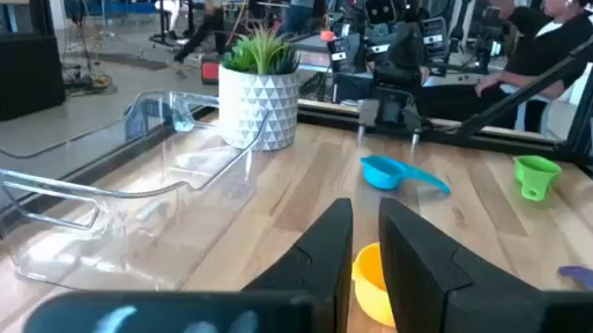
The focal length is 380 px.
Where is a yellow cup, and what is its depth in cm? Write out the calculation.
Position in the image: (371, 294)
Edge pixels: (363, 247), (377, 320)
Apparent size = √((377 - 363)² + (320 - 247)²) = 74 px
Real size ≈ 5.9 cm
Distance from the camera = focal length · real size / apparent size = 380 · 5.9 / 74 = 30.3 cm
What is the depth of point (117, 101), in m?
3.287
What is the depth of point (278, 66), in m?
0.589
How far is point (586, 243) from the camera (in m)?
0.456
